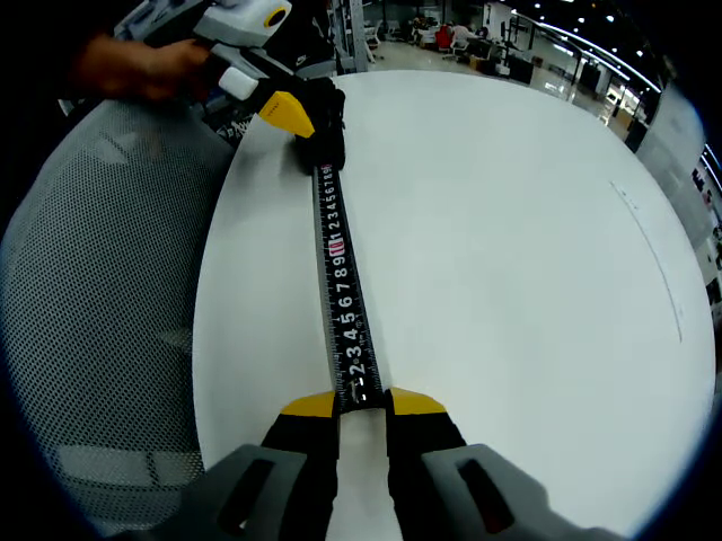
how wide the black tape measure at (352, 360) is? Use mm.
22 mm.

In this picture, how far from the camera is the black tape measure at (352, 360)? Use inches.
4.7 in.

